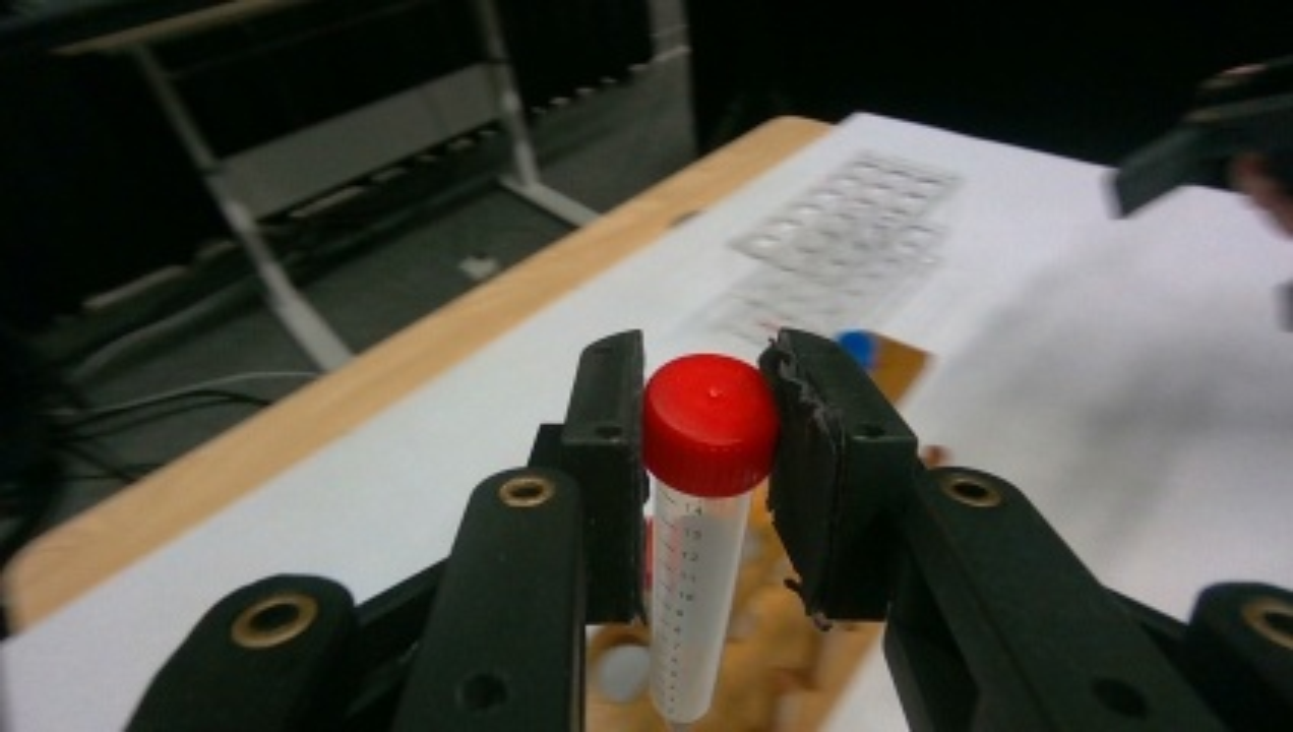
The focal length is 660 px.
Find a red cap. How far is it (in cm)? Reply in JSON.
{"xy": [705, 404], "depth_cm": 9.3}
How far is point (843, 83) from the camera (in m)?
1.29
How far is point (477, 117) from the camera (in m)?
1.83
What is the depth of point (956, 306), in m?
0.46
